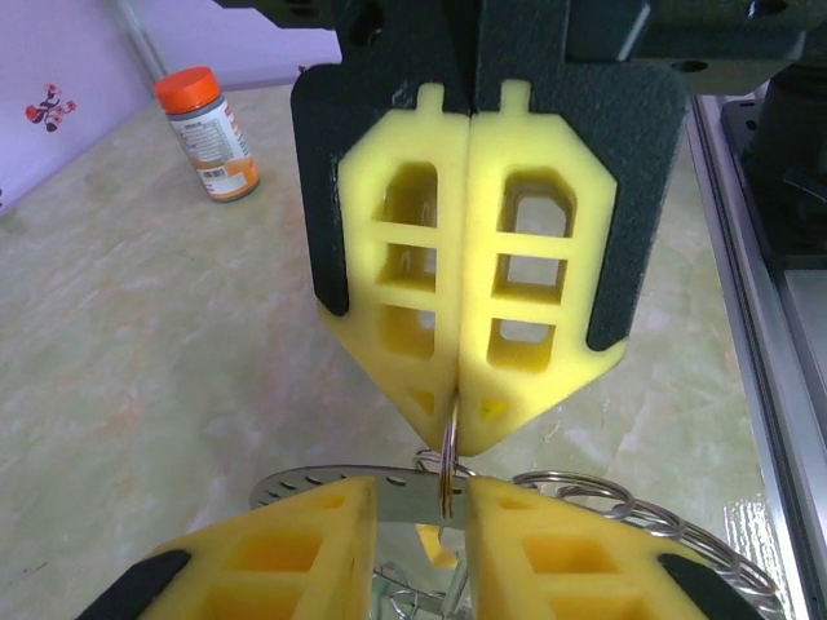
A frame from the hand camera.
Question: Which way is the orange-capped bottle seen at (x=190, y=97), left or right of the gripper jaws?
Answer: Left, that's it.

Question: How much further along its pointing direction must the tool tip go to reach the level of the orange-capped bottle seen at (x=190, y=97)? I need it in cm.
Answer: Around 37.8 centimeters to go.

